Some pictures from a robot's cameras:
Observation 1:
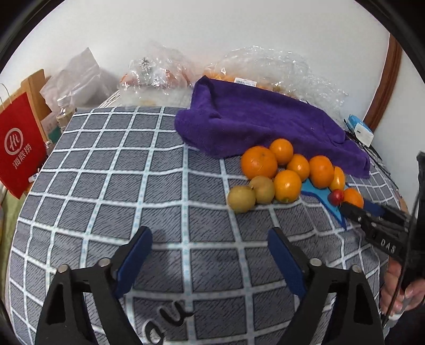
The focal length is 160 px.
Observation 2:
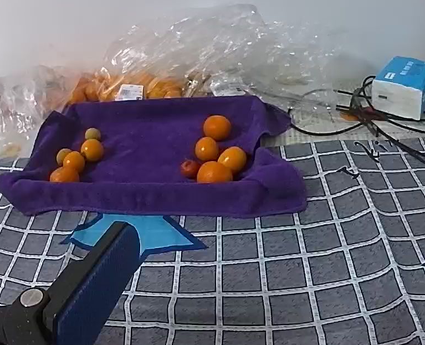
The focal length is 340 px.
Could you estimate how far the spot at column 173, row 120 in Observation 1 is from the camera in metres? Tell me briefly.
I'd estimate 0.227 metres.

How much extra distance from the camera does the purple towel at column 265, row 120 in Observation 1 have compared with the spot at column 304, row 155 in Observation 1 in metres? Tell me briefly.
Something like 0.068 metres.

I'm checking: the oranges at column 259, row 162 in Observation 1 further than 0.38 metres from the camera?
no

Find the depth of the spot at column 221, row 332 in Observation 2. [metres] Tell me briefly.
Somewhere near 0.276 metres.

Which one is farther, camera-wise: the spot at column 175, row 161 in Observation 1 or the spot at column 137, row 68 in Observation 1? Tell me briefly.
The spot at column 137, row 68 in Observation 1 is more distant.

